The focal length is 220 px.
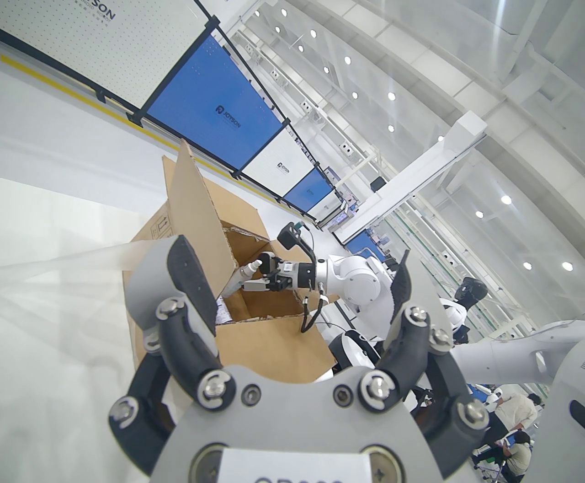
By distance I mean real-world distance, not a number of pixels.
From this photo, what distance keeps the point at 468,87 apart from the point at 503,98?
1075mm

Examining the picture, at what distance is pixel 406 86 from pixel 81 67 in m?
9.320

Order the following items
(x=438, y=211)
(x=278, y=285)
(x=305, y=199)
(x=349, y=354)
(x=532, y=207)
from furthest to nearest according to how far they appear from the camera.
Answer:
(x=438, y=211) > (x=532, y=207) > (x=305, y=199) > (x=349, y=354) > (x=278, y=285)

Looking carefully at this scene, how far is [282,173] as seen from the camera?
4.021 meters

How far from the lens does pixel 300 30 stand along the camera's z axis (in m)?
8.619

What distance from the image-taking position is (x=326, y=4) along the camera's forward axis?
784.6cm

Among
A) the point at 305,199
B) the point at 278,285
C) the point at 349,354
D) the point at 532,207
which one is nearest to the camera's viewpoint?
the point at 278,285

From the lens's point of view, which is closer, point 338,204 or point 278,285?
point 278,285

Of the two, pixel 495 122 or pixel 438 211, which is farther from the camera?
pixel 438 211

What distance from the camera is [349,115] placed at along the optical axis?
30.354ft

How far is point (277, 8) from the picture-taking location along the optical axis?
8.705 meters

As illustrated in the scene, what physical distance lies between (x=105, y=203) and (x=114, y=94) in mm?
1318

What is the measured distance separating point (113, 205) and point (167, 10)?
1.583 m

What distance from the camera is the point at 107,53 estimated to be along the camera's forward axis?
1.523 m

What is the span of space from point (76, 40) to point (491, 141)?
9.224 meters

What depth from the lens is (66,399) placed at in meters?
0.234

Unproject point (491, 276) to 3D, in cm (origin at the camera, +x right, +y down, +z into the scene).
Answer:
(751.6, 135.8, 808.1)

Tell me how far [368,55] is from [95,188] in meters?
10.458

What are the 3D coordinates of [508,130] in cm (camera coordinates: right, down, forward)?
(609.4, -321.4, 580.2)

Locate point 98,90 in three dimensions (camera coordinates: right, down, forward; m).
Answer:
(-1.673, -1.270, 1.687)

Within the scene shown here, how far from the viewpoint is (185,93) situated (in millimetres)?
2087

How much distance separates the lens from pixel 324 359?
0.447 metres

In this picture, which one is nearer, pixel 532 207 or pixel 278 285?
pixel 278 285
